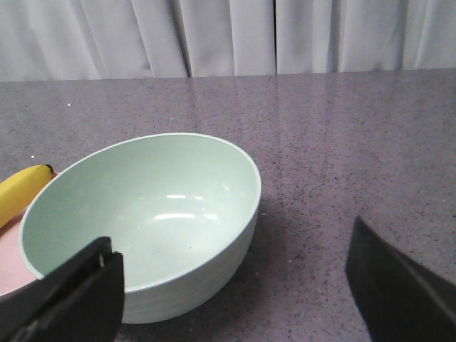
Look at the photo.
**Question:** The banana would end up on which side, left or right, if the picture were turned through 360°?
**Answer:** left

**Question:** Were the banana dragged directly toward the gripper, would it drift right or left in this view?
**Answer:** right

